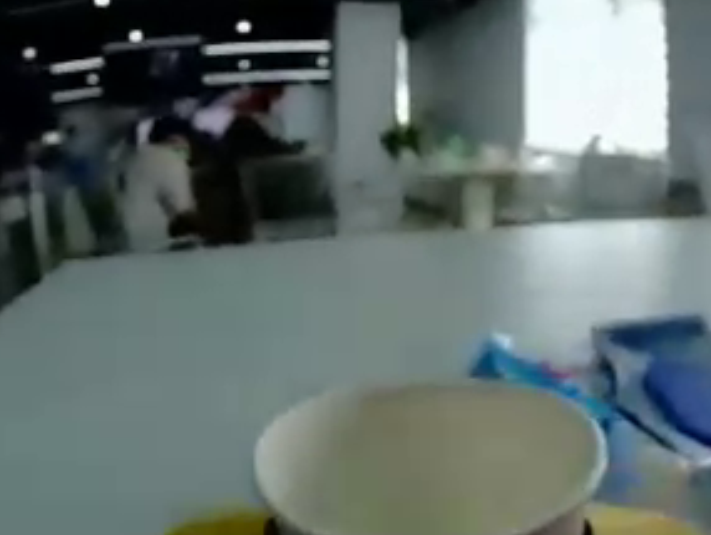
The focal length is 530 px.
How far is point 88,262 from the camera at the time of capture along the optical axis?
85.1 cm

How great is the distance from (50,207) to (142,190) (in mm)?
1586

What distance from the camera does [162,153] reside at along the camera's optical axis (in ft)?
7.084

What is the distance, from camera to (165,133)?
228.3cm

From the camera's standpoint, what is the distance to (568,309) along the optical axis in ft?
1.582

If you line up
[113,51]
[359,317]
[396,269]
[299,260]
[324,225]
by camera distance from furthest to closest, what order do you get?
[113,51] → [324,225] → [299,260] → [396,269] → [359,317]

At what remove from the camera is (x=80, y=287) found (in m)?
0.663

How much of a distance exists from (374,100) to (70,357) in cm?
541.7

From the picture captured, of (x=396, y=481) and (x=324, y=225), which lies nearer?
(x=396, y=481)

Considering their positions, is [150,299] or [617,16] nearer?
[150,299]

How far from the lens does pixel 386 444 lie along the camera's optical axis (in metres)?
0.119

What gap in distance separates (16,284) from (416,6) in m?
5.061

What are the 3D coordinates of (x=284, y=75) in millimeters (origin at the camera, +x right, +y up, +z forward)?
(-826, 2120, 5589)

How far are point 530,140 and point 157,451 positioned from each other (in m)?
4.531

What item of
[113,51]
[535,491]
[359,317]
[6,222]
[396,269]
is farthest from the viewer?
[6,222]

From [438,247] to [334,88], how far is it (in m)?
5.009

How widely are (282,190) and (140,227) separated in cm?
62.0

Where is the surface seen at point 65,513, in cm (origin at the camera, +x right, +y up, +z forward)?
(-14.7, -11.7, 21.1)

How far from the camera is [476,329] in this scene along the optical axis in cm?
44.2

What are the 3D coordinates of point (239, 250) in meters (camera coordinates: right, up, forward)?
(-0.192, 0.029, 0.860)

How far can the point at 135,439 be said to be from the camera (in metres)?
0.283

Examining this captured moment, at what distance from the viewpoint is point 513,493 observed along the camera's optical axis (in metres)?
0.107
